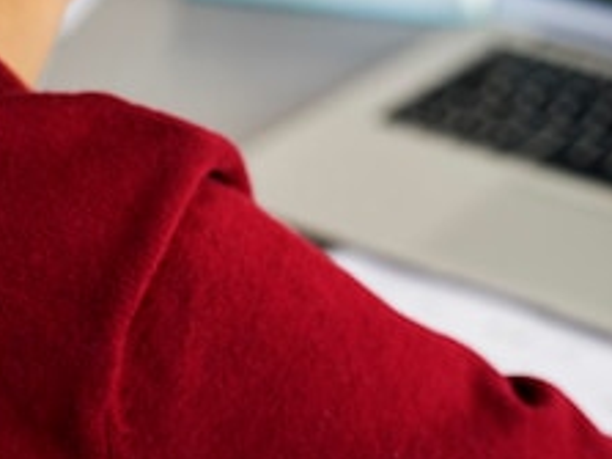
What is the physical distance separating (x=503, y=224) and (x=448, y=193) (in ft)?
0.15

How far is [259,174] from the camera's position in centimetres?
112

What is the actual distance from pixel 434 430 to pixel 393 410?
17 millimetres

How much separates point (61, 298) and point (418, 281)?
1.38ft

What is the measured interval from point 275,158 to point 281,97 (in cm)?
10

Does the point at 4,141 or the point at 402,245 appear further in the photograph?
the point at 402,245

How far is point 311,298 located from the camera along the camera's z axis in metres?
0.66

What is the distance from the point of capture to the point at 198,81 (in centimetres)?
125

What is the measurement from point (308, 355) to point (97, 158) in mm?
94

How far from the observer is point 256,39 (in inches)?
51.0

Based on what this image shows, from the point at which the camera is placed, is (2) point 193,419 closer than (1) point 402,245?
Yes

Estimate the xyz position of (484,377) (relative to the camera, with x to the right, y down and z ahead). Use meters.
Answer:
(0.06, 0.05, 0.70)

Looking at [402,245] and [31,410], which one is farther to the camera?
[402,245]

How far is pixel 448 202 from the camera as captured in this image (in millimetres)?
1081

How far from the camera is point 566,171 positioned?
1101 mm

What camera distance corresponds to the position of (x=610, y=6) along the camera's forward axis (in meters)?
1.21

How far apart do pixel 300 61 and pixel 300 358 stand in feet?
2.09

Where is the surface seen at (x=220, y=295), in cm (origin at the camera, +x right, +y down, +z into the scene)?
(-3, 2, 64)

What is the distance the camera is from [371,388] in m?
0.66

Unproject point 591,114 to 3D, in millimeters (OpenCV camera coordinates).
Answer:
(167, -67, 1144)

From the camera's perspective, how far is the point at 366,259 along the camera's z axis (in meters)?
1.05
